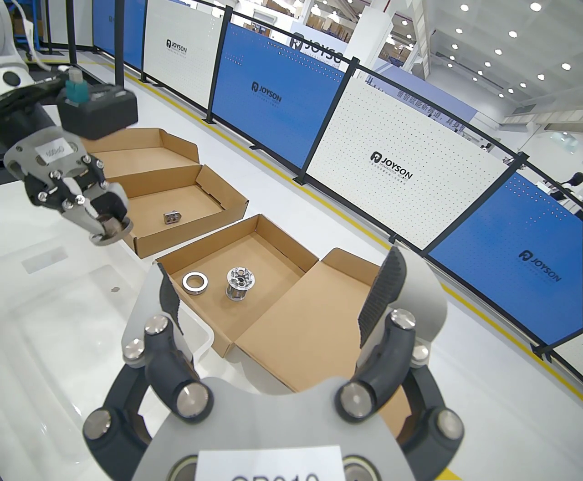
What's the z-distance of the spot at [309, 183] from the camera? 1146 mm
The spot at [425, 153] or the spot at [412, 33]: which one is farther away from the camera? the spot at [412, 33]
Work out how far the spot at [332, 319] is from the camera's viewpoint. 405 mm
